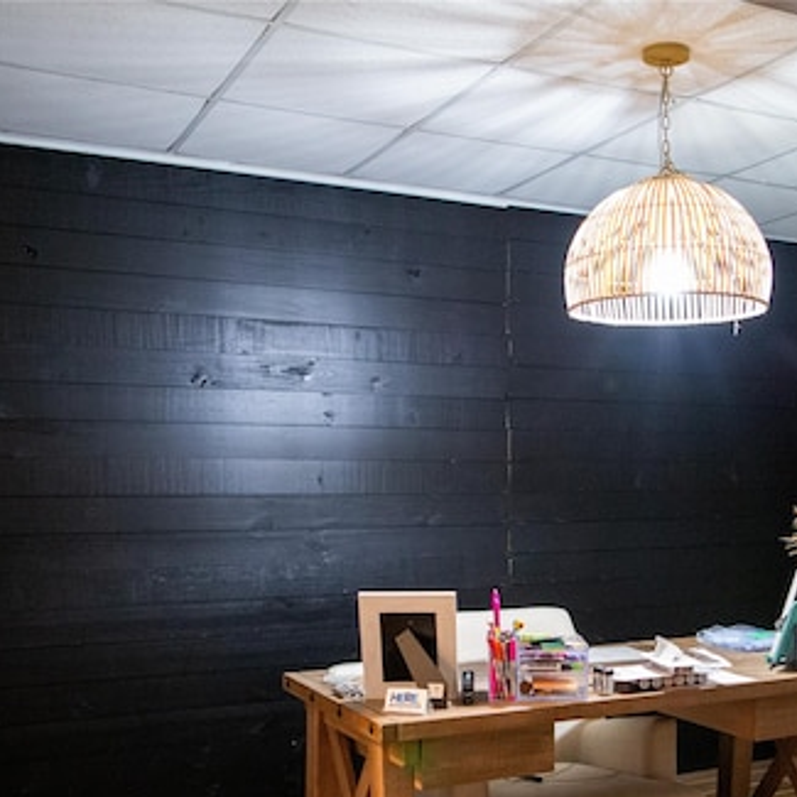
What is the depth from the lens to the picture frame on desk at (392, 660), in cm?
278.3
